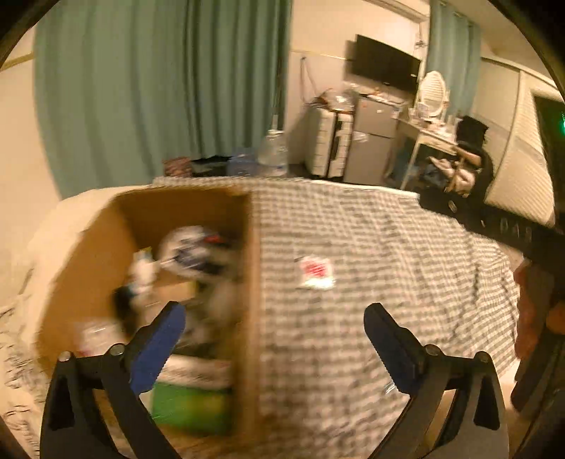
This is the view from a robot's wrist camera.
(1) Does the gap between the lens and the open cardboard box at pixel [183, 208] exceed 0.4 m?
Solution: nope
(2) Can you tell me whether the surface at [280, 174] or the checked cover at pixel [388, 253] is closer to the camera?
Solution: I'd say the checked cover at pixel [388, 253].
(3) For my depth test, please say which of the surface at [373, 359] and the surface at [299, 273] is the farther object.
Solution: Looks like the surface at [299, 273].
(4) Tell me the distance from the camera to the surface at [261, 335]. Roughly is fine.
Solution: Looks like 0.28 m.
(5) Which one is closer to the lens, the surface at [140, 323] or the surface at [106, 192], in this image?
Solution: The surface at [140, 323].
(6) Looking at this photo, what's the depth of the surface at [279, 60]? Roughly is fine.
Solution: Around 1.44 m.
